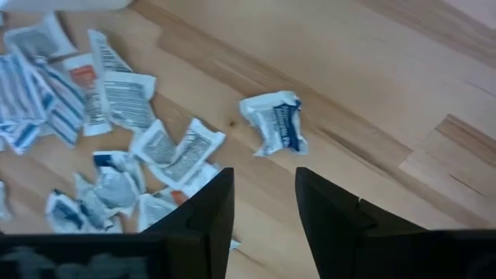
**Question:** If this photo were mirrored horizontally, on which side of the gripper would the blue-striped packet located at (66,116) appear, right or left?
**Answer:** right

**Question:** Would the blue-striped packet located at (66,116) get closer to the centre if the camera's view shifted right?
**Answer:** no

